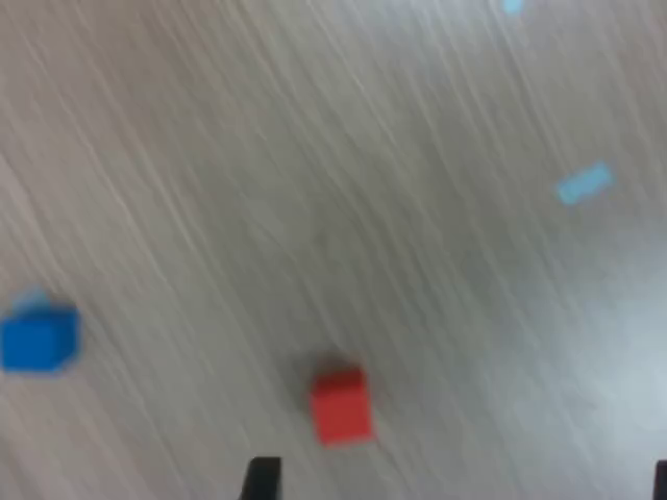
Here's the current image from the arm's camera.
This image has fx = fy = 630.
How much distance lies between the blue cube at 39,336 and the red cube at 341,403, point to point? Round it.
14 cm.
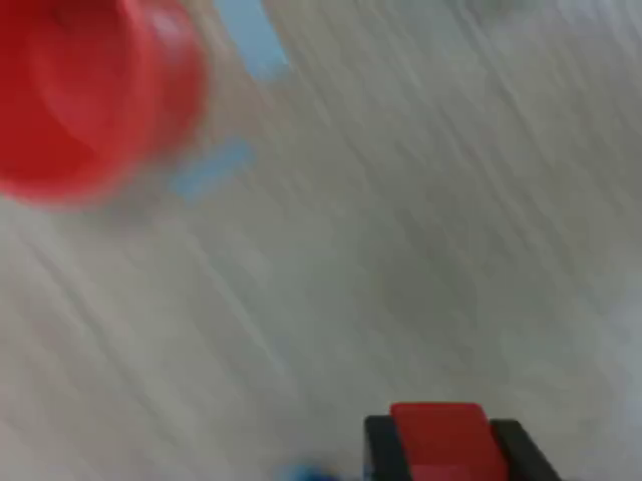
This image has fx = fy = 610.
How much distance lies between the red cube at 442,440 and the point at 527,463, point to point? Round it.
2 cm.
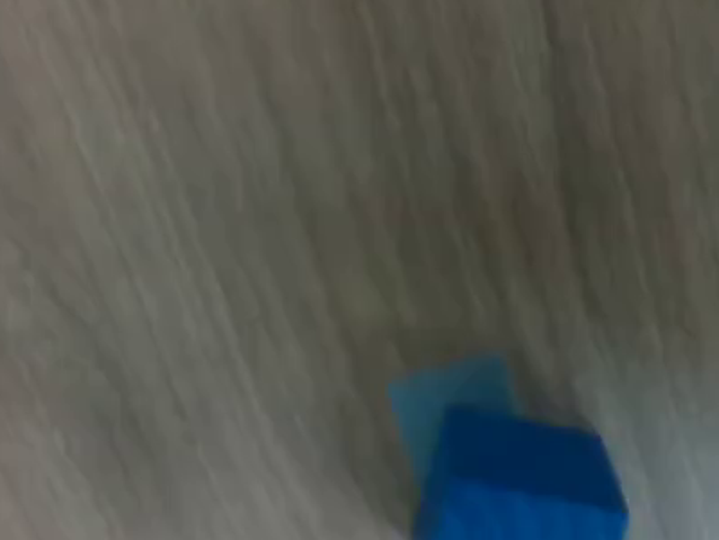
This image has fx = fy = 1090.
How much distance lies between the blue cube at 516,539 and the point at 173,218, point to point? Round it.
7 cm.
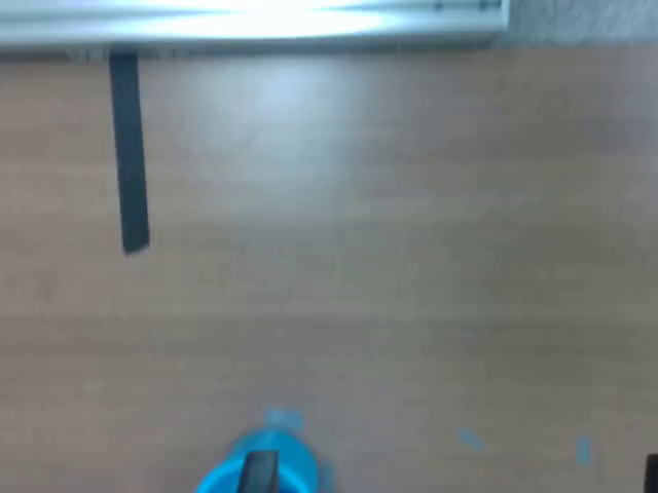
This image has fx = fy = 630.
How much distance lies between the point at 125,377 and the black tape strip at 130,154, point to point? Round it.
19 cm.
